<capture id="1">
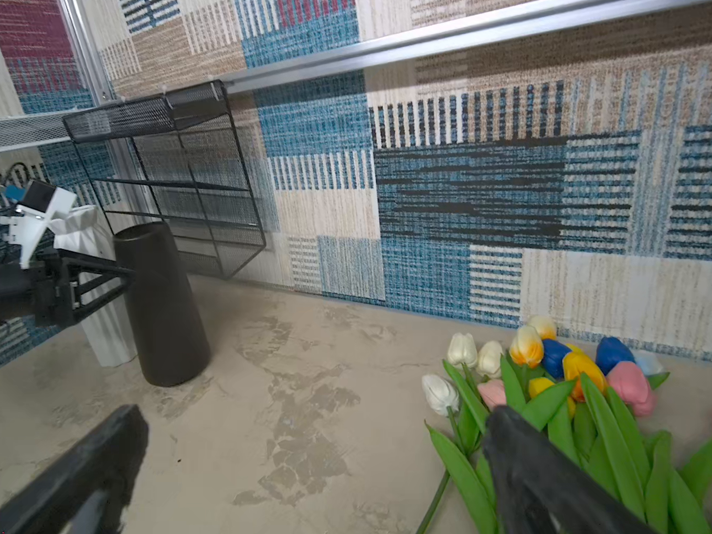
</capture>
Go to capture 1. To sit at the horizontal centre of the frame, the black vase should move right.
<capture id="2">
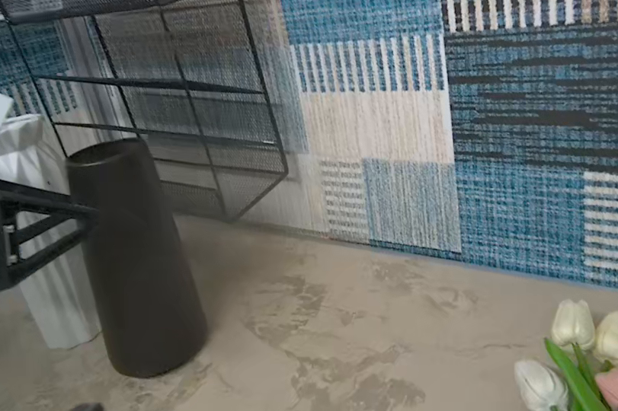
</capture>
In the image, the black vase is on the left.
